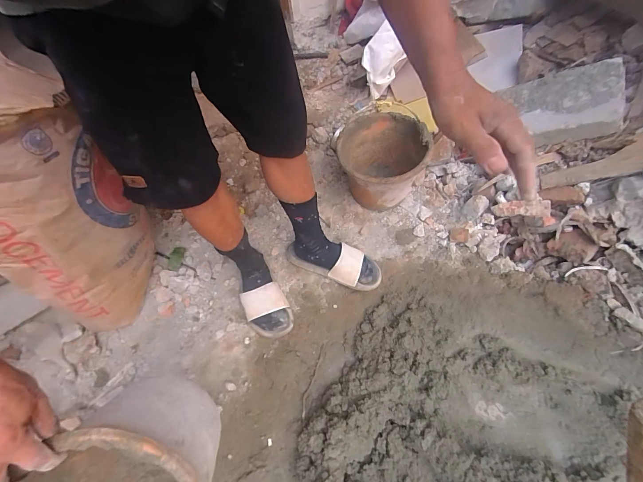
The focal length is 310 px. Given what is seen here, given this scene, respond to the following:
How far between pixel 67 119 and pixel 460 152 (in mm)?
1141

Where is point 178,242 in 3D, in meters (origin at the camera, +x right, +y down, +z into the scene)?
(-0.436, 0.005, 0.948)

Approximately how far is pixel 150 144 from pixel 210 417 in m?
0.434

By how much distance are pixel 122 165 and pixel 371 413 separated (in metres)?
0.667

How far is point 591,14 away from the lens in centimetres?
103.1

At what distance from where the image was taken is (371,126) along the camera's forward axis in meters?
1.006

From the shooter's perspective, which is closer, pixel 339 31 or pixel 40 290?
pixel 40 290

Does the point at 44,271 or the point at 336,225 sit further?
the point at 336,225

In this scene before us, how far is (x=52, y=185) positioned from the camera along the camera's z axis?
1.757 ft

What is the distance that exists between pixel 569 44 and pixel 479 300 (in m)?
0.945

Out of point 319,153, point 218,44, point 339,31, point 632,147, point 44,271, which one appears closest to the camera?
point 218,44

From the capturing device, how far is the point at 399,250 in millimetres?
935

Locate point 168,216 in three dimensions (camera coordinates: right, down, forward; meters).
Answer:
(-0.488, -0.077, 0.993)

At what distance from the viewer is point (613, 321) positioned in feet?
2.426

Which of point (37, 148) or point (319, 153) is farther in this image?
point (319, 153)

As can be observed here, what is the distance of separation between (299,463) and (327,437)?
0.277 feet

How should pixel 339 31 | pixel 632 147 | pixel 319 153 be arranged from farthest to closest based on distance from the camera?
pixel 339 31 → pixel 319 153 → pixel 632 147

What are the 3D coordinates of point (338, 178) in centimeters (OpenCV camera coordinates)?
(5.8, -21.8, 108.2)

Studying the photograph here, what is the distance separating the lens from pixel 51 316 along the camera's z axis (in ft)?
2.804

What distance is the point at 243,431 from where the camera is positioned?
68.8cm

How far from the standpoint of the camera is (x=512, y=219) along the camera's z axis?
0.915 m

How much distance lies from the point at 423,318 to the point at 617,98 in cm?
75.9

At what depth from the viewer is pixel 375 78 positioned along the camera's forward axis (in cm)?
123.3
